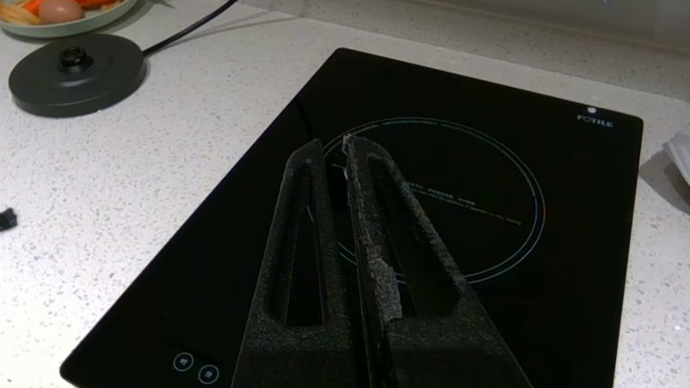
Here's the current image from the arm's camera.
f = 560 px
how much deeper in the frame is the spot at pixel (362,13) than the spot at pixel (682,375)
Use inches.

10.6 inches farther.

Is the spot at pixel (92,67) nearer than 40 inches to the camera or not? Answer yes or no.

yes

How far would I have to move to get from the spot at pixel (92,67) to the spot at pixel (598,17) in a straight line? Use inches.

That's roughly 19.6 inches.

From the camera, how far is the spot at pixel (598,17)? Use inches.

It's 21.3 inches away.

